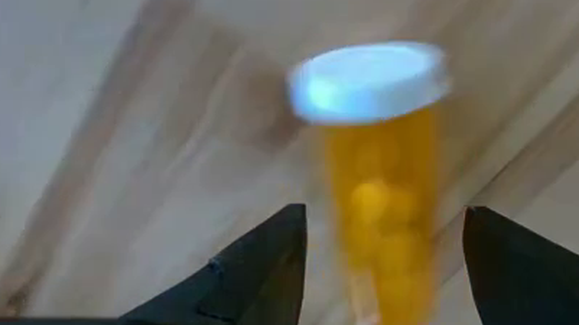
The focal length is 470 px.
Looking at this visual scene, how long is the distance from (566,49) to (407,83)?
37mm

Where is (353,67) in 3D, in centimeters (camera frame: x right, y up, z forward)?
(1.3, 1.9, 9.4)

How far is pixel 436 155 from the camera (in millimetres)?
107

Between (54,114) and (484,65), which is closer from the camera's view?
(484,65)

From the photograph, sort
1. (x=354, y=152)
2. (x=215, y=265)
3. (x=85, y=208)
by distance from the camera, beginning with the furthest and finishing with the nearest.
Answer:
(x=85, y=208), (x=354, y=152), (x=215, y=265)

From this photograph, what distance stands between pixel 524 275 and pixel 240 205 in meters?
0.071

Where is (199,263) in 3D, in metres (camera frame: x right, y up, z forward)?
(-0.024, -0.028, 0.134)

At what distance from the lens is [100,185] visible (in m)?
0.127

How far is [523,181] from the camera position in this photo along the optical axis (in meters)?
0.107

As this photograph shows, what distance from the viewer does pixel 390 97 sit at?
3.51 inches

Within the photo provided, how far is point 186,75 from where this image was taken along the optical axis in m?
0.109

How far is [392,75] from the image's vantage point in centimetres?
8.9

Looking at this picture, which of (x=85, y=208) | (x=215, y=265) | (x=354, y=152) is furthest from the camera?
(x=85, y=208)

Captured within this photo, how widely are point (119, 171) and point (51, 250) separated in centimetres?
3.6

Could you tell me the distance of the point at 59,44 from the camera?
0.363ft

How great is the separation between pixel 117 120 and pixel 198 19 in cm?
3.3

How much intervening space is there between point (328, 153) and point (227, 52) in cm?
3.2

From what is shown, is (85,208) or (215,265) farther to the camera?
(85,208)

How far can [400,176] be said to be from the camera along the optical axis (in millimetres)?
101

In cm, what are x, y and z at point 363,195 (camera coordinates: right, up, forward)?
(1.7, -0.7, 10.4)

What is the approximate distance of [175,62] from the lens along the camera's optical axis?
0.108 meters

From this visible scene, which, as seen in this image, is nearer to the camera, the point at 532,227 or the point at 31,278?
the point at 532,227

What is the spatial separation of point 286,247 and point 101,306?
0.089m
